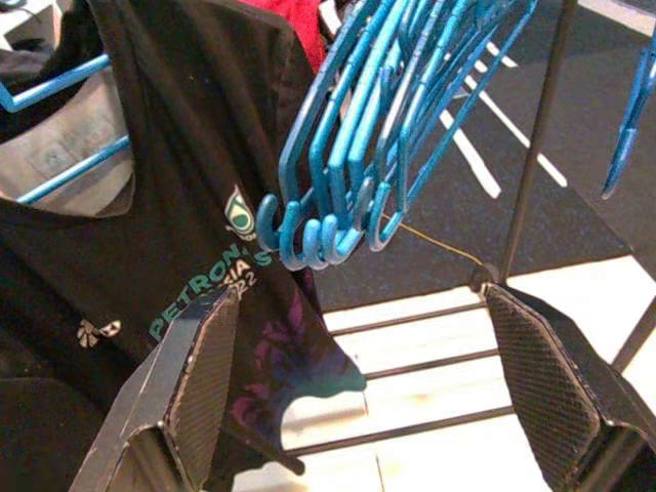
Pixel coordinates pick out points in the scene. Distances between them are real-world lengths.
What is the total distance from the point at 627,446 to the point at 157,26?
0.957 feet

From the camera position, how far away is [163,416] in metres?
0.067

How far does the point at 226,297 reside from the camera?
0.094 m

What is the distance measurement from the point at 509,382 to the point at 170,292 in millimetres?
327

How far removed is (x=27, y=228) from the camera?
10.68 inches

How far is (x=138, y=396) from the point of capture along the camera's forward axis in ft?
0.234

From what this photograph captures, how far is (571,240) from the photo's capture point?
981mm

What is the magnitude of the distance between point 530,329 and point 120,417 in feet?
0.267

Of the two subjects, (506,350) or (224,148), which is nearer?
(506,350)

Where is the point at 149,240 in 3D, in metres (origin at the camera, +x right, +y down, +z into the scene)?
(-0.144, -0.002, 0.331)

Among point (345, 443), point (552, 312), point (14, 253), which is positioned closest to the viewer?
point (552, 312)

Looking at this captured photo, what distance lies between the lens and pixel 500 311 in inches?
4.10

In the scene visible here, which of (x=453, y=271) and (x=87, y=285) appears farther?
(x=453, y=271)

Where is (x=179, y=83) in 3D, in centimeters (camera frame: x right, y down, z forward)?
(-9.9, -10.6, 27.4)

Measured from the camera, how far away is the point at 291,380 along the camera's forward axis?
2.015 feet

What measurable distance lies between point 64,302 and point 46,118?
0.442 feet

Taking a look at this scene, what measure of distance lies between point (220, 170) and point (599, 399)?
291 millimetres

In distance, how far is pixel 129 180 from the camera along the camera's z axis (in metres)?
0.302

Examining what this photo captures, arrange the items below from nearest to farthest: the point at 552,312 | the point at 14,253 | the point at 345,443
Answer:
1. the point at 552,312
2. the point at 14,253
3. the point at 345,443

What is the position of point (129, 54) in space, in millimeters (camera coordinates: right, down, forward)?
(-121, -114, 249)

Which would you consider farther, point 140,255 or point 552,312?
point 140,255

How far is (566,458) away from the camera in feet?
0.245

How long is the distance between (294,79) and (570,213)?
3.190ft
